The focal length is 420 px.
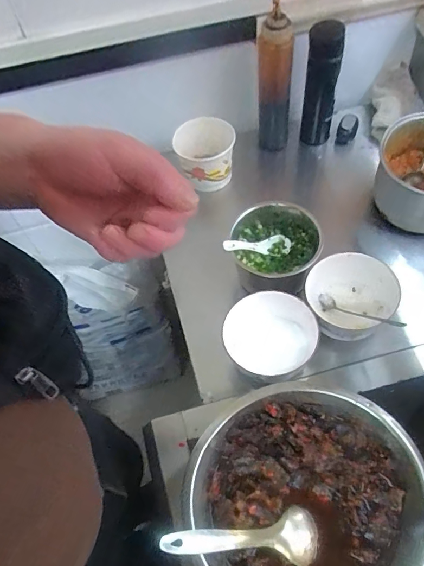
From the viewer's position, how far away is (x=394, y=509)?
46.8cm

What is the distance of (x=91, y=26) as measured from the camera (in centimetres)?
84.8

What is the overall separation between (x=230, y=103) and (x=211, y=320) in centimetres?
45.5

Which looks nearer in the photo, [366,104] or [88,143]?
[88,143]

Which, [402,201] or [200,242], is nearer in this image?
[402,201]

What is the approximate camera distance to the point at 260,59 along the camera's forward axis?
34.65 inches

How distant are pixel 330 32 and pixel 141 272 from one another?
684 mm

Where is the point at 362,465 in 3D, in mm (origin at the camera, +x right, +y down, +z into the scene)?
(195, 236, 496)

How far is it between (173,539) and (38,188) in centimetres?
38.0

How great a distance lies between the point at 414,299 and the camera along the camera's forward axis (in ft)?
2.40

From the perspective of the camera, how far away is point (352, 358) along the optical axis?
0.68 meters

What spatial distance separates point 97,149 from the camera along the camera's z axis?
0.33 metres

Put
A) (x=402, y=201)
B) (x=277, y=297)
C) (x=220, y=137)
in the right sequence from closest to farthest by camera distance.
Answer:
(x=277, y=297)
(x=402, y=201)
(x=220, y=137)

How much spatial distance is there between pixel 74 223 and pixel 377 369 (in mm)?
533

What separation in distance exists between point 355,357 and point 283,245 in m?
0.23

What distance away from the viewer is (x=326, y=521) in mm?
473

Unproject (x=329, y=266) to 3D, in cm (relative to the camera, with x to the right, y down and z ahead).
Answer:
(19.8, -2.3, 71.5)

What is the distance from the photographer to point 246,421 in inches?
21.32

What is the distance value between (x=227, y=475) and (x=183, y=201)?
1.177 feet

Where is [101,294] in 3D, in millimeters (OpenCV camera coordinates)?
(-278, 40, 1098)

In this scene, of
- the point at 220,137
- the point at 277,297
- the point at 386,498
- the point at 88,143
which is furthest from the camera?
the point at 220,137

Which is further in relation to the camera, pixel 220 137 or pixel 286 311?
pixel 220 137

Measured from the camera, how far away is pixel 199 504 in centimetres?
49.6
